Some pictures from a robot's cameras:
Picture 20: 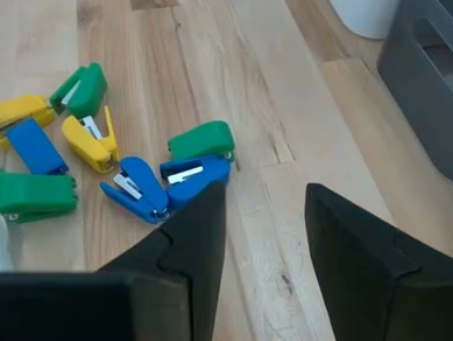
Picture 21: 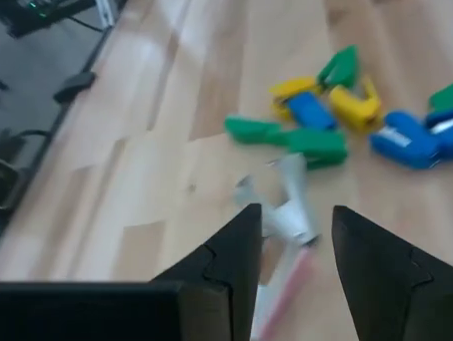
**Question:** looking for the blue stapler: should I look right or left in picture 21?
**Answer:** right

